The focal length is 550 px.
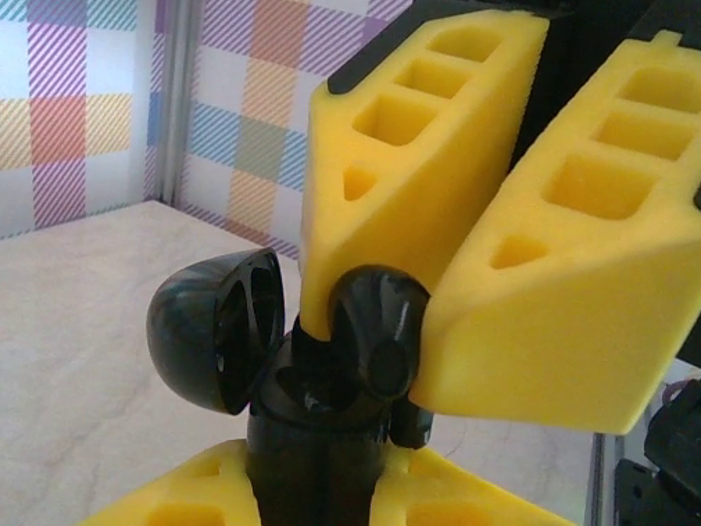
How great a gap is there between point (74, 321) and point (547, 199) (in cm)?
56.4

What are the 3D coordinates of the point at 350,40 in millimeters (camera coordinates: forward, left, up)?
(755, 1, 306)

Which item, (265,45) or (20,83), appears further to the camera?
(265,45)

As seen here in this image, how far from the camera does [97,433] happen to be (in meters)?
0.414

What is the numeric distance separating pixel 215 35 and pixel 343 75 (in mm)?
839

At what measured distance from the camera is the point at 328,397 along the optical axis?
7.1 cm

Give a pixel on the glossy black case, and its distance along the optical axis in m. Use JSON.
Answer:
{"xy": [306, 479], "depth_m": 0.070}

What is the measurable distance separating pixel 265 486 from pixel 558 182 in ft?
0.182

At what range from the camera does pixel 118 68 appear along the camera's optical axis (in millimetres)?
773

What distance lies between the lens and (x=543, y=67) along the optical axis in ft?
0.355

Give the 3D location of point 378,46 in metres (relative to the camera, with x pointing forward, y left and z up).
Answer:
(0.094, -0.005, 0.037)

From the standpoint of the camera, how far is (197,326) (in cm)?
7.0

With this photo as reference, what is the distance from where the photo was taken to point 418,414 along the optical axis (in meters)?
0.079

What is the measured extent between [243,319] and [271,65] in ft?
2.625

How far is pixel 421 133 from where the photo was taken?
0.077m

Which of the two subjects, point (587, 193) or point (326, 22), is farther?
point (326, 22)

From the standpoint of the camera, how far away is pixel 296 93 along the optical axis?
31.95 inches

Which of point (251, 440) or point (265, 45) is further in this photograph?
point (265, 45)
